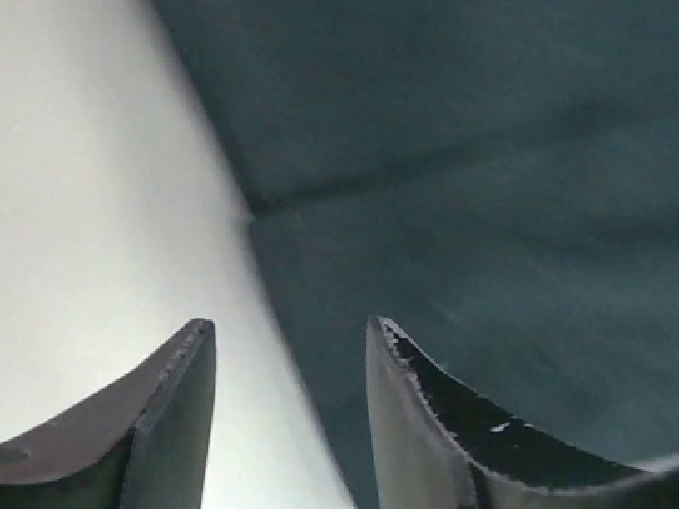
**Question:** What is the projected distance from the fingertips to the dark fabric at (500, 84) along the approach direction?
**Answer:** I'd say 76 millimetres.

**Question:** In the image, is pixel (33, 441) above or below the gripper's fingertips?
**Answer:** In the image, pixel (33, 441) is below the gripper's fingertips.

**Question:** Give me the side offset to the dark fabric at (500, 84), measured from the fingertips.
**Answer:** Should be 60 millimetres right.

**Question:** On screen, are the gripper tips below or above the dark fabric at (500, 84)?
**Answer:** The gripper tips appear below the dark fabric at (500, 84) in the picture.

